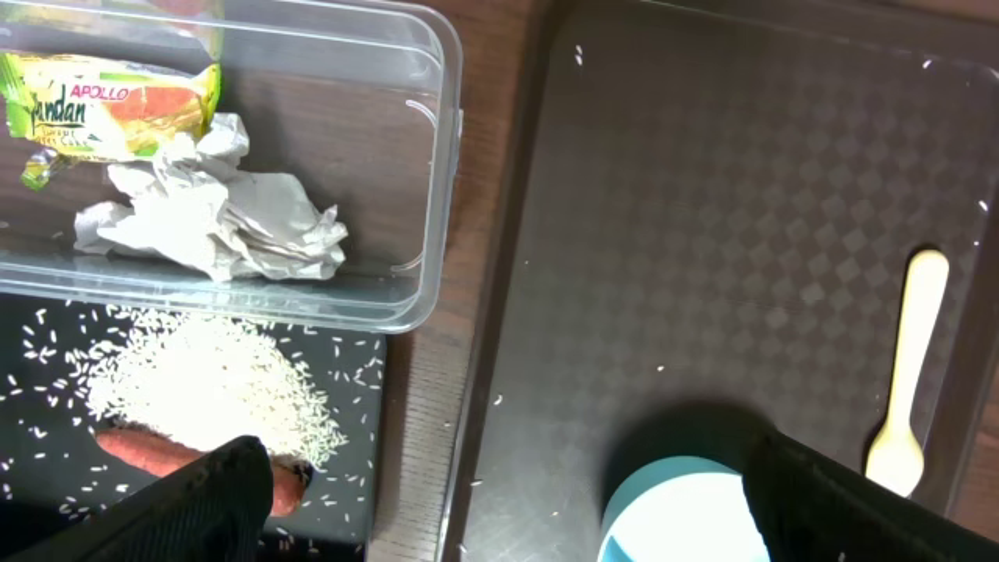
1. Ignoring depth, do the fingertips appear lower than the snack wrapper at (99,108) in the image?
Yes.
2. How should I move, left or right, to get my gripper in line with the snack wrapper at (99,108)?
The snack wrapper at (99,108) is positioned to the gripper's left.
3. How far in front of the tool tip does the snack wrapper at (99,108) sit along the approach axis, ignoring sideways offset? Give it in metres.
Along where the gripper points, the separation between its tips and the snack wrapper at (99,108) is 0.220 metres.
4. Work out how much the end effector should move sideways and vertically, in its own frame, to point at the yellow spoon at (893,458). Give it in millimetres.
In gripper coordinates, pointing the fingers straight at the yellow spoon at (893,458) calls for a shift of 239 millimetres to the right and 159 millimetres down.
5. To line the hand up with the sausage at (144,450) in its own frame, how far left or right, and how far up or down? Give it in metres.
In the gripper frame, pointing the fingers straight at the sausage at (144,450) calls for a shift of 0.221 metres to the left and 0.157 metres down.
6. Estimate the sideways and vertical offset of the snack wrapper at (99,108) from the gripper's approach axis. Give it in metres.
To center the snack wrapper at (99,108) on the tool axis, the gripper moves 0.223 metres to the left and 0.036 metres up.
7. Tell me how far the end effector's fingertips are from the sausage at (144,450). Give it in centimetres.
The gap from the gripper tips to the sausage at (144,450) is around 31.5 centimetres.
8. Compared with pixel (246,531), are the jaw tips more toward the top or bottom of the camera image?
The jaw tips are nearer the top of the camera image than pixel (246,531).
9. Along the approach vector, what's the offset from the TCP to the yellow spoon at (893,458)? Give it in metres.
The axial distance from the jaws to the yellow spoon at (893,458) is 0.158 metres.
